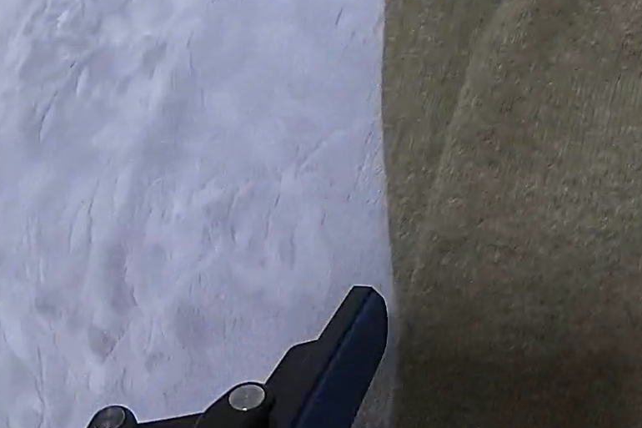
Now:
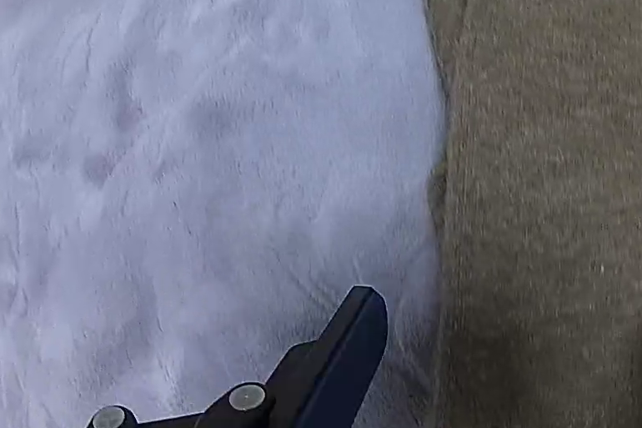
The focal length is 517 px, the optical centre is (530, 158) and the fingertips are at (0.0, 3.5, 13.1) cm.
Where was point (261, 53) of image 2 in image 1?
[233, 266]
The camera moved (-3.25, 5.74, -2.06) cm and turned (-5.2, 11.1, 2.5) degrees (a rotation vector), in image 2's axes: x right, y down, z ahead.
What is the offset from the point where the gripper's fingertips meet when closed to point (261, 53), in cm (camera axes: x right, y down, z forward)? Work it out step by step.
In image 1: (233, 266)
Lens distortion: too large to triangulate
Depth by eye ≈ 13.8 cm
Right of the camera ≈ -8.1 cm
Down from the camera ≈ -3.2 cm
Offset = (right, down, depth) - fingertips = (-8.1, -3.2, 13.8) - (0.0, 3.5, 13.1) = (-8.1, -6.7, 0.7) cm
Is that point where the fingertips would close? no
